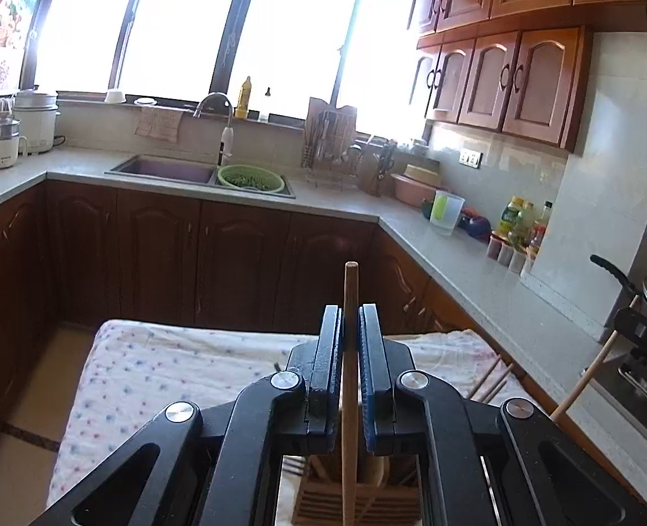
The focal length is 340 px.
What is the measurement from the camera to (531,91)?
913 mm

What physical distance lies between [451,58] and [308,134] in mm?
807

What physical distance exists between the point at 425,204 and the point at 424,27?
0.929 m

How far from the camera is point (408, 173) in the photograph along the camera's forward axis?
1779mm

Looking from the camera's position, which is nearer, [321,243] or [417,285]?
[417,285]

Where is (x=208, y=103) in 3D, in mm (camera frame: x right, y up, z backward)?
(-618, 822, -1599)

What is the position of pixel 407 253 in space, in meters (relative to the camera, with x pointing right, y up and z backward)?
(0.288, 0.030, -1.160)

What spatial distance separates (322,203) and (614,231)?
3.543 feet

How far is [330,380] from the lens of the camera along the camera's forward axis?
0.281ft

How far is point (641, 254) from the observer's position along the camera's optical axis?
1.962 feet

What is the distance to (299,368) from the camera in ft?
0.303

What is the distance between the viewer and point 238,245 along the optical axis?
1.337 meters

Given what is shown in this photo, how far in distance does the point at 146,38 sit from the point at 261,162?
1053 mm

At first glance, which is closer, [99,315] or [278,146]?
[99,315]

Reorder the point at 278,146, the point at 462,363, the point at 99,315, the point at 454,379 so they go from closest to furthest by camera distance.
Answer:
the point at 454,379
the point at 462,363
the point at 99,315
the point at 278,146

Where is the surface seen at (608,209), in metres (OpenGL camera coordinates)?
(0.774, 0.123, -0.689)

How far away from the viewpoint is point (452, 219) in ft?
4.380

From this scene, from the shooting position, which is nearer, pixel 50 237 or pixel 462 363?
pixel 462 363

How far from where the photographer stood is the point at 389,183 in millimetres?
1777

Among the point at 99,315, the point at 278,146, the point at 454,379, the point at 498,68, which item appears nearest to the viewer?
the point at 454,379

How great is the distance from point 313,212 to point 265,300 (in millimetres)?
437

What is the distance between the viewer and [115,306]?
4.371 feet

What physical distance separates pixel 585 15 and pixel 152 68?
2.050 meters
